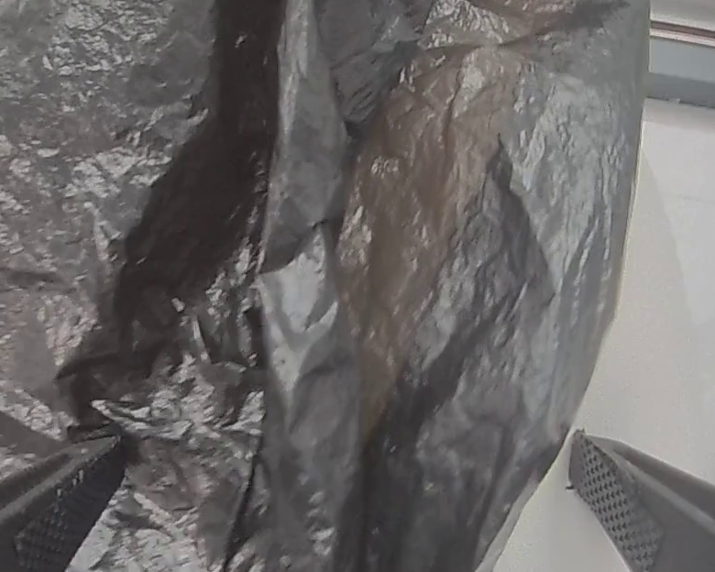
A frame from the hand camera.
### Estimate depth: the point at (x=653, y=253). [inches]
20.4 inches

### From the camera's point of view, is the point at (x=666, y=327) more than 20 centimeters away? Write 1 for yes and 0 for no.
1

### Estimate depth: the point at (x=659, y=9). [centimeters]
51.2 centimeters

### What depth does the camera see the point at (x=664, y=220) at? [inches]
20.7 inches

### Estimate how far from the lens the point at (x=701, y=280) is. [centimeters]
49.8 centimeters

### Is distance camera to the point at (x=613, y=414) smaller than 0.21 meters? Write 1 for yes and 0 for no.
0

